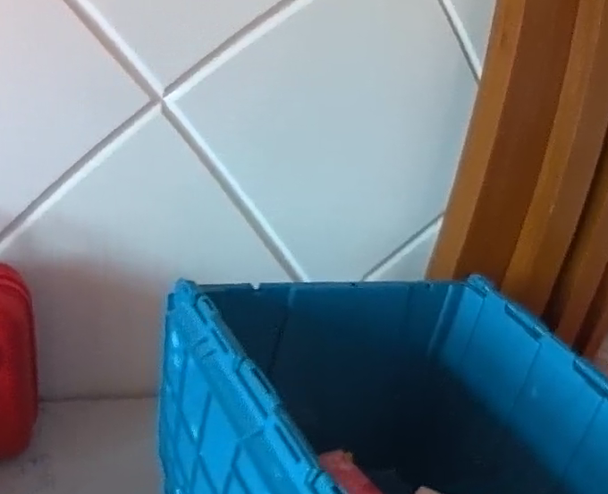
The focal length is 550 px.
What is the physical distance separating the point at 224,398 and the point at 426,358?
40.9 cm

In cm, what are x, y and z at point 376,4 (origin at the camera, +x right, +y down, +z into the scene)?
(11.4, -34.4, 72.7)

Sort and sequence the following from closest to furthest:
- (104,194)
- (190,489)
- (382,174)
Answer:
(190,489) < (104,194) < (382,174)

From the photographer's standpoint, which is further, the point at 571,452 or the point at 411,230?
the point at 411,230

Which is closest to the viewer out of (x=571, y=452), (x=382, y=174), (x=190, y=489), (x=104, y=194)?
(x=190, y=489)

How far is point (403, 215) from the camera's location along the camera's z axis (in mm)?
889

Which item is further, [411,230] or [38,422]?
[411,230]

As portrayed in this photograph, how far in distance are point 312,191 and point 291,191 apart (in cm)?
3.3

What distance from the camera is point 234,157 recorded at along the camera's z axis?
0.732 meters

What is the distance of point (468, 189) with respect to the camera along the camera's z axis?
80.2cm

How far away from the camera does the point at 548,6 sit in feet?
2.315

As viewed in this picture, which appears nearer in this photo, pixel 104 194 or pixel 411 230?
pixel 104 194

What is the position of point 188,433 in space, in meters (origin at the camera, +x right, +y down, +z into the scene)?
(-0.098, 0.160, 0.447)

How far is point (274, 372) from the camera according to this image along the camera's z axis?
0.596m

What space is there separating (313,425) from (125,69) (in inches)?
19.46

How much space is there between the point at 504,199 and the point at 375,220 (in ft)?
0.686

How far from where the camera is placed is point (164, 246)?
736 mm

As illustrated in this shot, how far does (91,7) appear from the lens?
0.578 meters

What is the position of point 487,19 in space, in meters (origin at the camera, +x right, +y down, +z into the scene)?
(0.308, -0.373, 0.811)

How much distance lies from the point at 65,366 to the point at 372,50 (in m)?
0.638

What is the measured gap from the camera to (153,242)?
72.6cm

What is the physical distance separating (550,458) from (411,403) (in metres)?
0.230

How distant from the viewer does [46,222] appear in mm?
650
